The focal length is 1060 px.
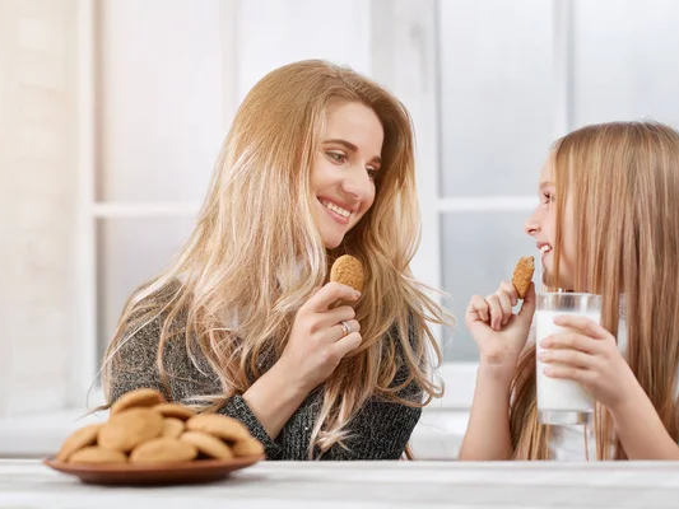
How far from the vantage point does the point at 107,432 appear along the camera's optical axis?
1012 millimetres

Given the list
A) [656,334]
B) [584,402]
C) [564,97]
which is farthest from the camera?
[564,97]

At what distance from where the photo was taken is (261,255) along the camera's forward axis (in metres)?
2.04

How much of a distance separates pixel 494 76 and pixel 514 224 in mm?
431

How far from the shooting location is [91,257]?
3.18m

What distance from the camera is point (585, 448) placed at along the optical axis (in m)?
1.83

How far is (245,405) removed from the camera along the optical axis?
1.79 meters

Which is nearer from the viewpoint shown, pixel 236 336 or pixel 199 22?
pixel 236 336

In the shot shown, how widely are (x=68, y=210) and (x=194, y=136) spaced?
0.44 metres

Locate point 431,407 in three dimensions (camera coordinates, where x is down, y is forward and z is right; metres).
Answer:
(0.42, 2.88, 0.25)

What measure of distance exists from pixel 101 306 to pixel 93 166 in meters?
0.43

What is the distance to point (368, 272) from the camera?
2123 mm

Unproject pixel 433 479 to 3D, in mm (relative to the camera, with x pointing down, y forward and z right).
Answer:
(221, 1042, 93)

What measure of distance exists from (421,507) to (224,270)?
1.18 metres

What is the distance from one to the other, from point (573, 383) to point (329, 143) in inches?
29.1

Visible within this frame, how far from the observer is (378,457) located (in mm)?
1944

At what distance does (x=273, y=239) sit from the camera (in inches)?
80.0

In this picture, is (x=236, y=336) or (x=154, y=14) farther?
(x=154, y=14)

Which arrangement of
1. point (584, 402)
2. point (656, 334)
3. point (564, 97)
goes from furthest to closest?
point (564, 97), point (656, 334), point (584, 402)

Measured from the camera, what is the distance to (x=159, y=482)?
1.02 meters

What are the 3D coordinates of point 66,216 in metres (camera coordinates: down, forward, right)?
(-0.11, 3.18, -0.81)

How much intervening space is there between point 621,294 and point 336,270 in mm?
524
